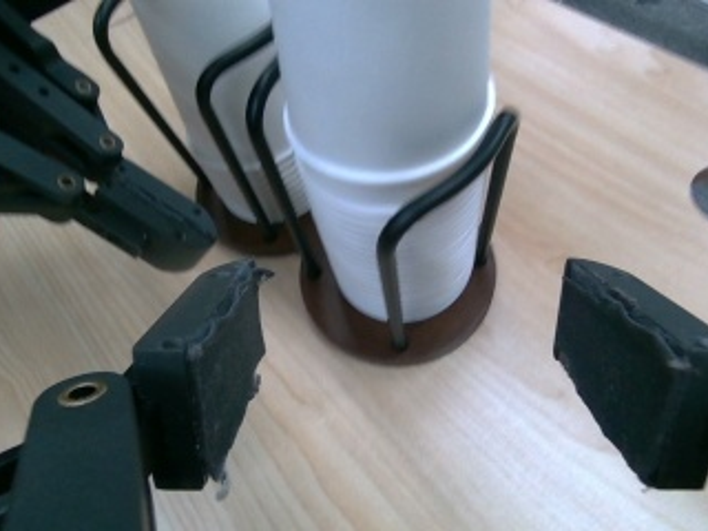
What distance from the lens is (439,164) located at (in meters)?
0.153

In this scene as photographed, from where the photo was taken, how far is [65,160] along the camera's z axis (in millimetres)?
167

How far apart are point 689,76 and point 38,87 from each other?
0.377 meters

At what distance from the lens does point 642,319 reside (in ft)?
0.237

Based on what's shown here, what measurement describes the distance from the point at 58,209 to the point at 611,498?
0.243 metres

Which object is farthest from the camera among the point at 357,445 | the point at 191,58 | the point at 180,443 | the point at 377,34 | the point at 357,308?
the point at 357,308

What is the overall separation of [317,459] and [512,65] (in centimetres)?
29.9

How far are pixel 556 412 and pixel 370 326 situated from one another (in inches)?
3.92

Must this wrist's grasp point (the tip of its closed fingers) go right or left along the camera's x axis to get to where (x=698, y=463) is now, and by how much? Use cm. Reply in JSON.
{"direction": "right", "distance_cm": 3.7}

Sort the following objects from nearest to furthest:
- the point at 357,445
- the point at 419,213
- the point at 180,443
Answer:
the point at 180,443 < the point at 419,213 < the point at 357,445

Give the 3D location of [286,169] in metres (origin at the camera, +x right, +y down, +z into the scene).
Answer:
(-0.036, -0.051, 0.258)

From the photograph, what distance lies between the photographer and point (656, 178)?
284 millimetres

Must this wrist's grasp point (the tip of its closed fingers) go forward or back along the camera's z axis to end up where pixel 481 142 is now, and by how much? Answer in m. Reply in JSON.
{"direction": "forward", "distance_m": 0.039}

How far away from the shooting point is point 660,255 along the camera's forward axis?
258mm

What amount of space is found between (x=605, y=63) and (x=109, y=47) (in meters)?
0.317

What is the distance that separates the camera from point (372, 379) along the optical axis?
0.248m

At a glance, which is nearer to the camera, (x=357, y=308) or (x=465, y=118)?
(x=465, y=118)

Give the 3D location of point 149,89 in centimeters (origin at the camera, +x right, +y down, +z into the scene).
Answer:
(-16.5, -14.3, 39.3)

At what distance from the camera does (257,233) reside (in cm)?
29.0

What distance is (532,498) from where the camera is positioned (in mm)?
211

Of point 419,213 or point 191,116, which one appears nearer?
point 419,213

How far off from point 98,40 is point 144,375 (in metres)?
0.217

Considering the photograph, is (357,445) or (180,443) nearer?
(180,443)

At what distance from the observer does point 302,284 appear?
0.888 feet

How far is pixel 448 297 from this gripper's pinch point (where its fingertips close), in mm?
133

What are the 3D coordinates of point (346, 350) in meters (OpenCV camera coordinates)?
(-0.004, 0.044, 0.252)

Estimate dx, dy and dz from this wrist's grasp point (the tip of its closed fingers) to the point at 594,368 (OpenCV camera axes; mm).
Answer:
(30, 12, -28)
